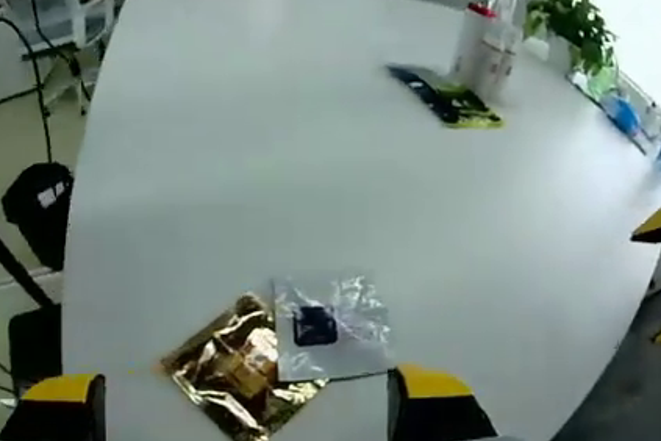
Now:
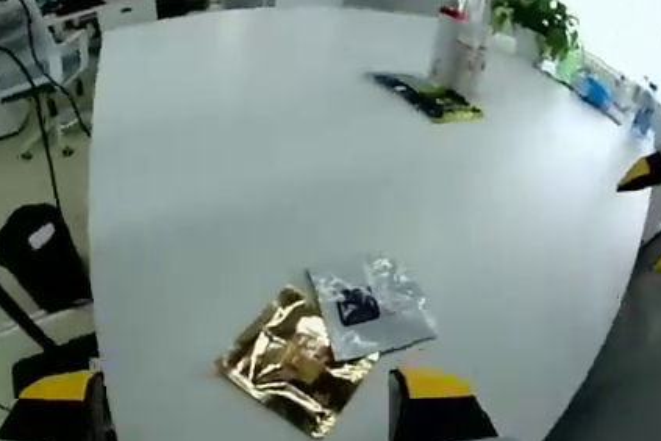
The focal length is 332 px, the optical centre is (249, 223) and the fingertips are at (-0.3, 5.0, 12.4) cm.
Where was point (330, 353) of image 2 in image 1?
[275, 371]
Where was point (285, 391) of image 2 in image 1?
[224, 401]
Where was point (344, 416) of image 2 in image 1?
[282, 435]
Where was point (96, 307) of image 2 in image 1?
[64, 287]
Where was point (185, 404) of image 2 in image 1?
[129, 396]
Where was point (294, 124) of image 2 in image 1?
[295, 114]
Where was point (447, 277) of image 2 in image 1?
[425, 306]
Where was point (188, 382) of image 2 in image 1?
[134, 375]
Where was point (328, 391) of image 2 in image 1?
[267, 409]
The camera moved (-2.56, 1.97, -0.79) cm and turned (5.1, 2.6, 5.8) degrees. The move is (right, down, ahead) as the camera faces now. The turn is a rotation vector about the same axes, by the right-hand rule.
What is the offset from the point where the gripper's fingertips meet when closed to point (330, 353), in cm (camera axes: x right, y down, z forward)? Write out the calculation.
Same point in image 1: (275, 371)
Lens distortion: small
Without the rotation = (275, 371) rotated by (-5.1, -2.6, -5.8) degrees = (278, 404)
Shift in x = 278 - 330 = -52 px
Pixels from centre = 278 - 249 = 29 px
Depth = (focal length × move right - pixels from centre × move ahead) / shift = (332 × (-2.56) - 29 × (-0.79)) / (-52) = (-849.92 - (-22.91)) / (-52) = -827.01 / (-52) = 15.9 cm
Right of the camera ≈ 4.2 cm
Down from the camera ≈ 6.7 cm
Offset = (right, down, depth) - fingertips = (4.2, 6.7, 15.9) - (-0.3, 5.0, 12.4) = (4.5, 1.7, 3.5) cm
Between the fingers? no
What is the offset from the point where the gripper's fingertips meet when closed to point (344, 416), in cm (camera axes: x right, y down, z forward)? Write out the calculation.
Same point in image 1: (282, 435)
Lens distortion: too large to triangulate
Depth by eye ≈ 13.0 cm
Right of the camera ≈ 4.4 cm
Down from the camera ≈ 8.9 cm
Offset = (right, down, depth) - fingertips = (4.4, 8.9, 13.0) - (-0.3, 5.0, 12.4) = (4.7, 3.9, 0.6) cm
Between the fingers? no
